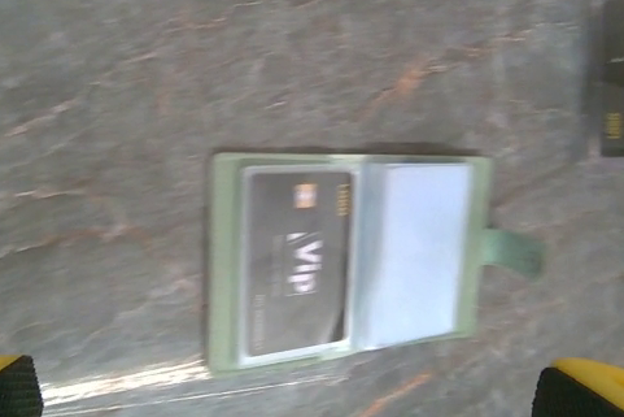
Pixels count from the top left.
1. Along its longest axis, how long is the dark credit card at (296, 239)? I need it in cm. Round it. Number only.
9
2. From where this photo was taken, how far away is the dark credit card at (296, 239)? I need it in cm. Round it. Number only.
24
